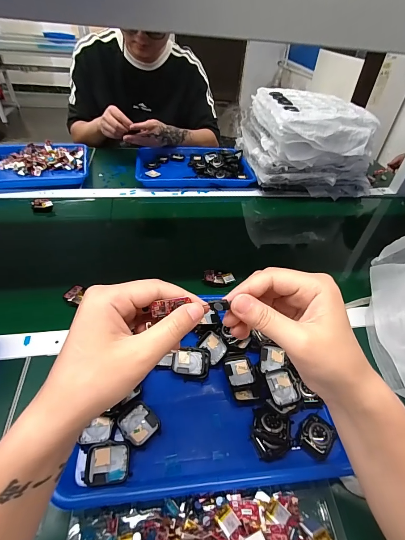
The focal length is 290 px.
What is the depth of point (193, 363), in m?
0.374
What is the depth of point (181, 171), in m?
0.830
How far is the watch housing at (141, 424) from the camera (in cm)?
32.7
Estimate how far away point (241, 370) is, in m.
0.370
